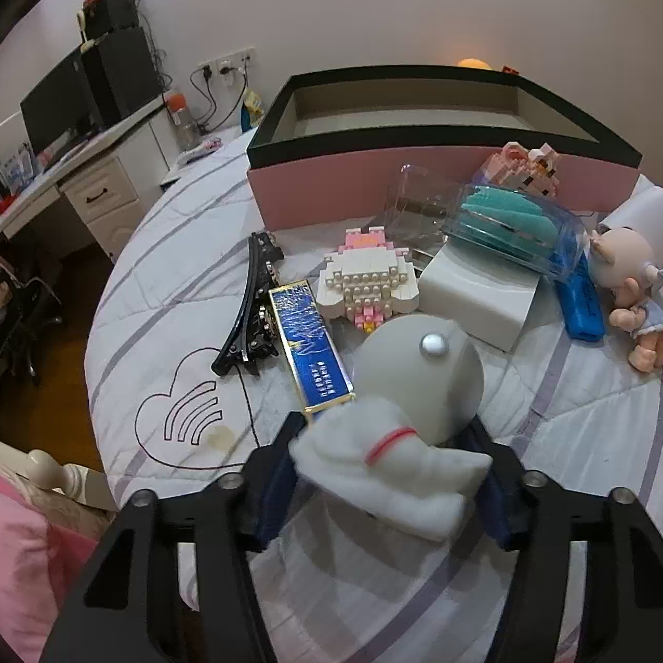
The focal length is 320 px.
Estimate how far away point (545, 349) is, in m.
0.132
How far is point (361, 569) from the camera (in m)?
0.088
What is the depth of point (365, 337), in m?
0.138
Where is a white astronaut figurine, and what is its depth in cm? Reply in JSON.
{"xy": [370, 451], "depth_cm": 7.8}
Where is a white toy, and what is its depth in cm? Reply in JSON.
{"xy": [367, 280], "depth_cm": 12.9}
